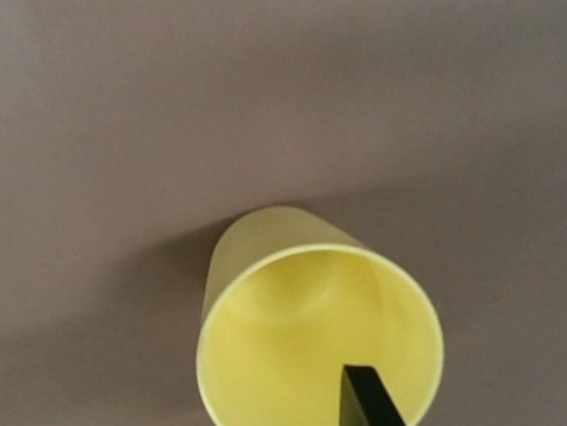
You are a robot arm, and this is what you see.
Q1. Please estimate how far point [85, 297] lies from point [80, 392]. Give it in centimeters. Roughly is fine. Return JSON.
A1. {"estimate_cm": 5}

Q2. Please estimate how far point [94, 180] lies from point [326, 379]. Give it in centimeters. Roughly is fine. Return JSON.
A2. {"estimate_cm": 12}

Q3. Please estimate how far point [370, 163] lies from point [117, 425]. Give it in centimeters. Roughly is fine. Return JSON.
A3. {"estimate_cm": 16}

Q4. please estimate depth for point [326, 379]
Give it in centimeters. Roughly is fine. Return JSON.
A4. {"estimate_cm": 26}

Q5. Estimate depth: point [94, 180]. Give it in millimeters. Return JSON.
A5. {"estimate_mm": 263}

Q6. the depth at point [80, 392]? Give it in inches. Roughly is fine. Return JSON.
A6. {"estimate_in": 11}

